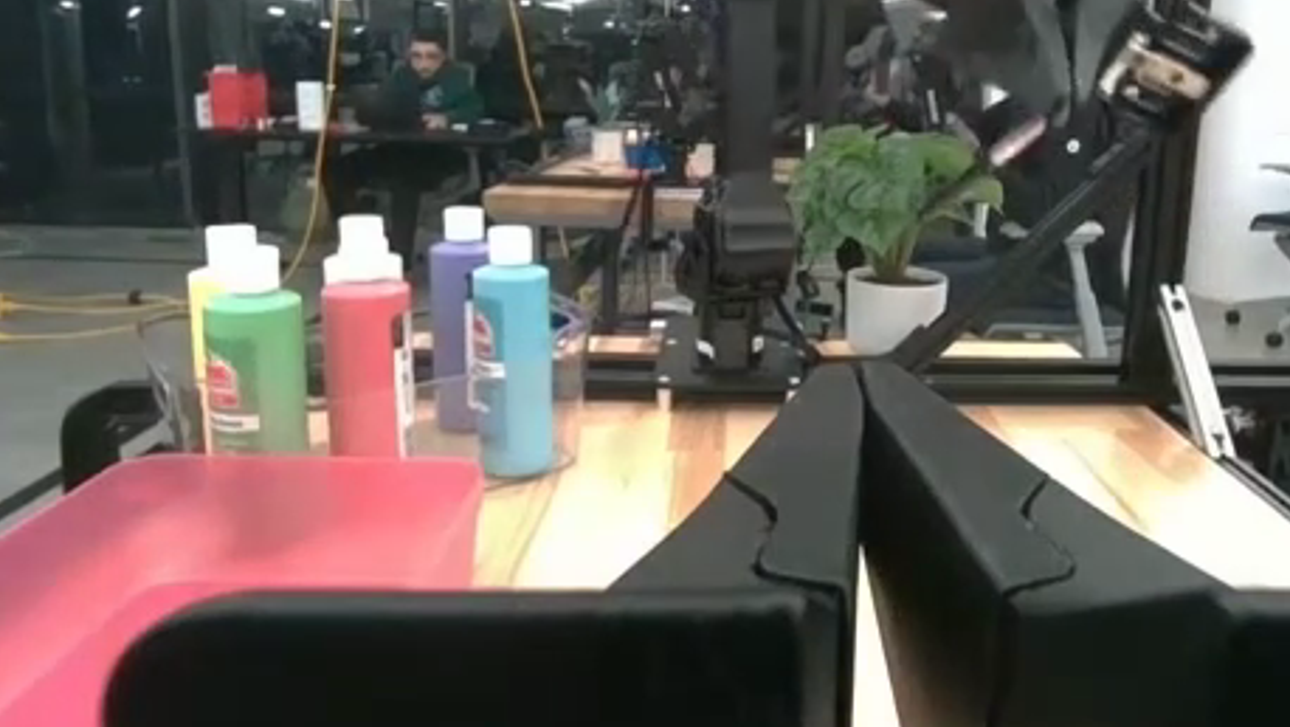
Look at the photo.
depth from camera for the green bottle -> Roughly 50.4cm.
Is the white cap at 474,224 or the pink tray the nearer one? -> The pink tray.
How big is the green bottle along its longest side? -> Roughly 11.6cm.
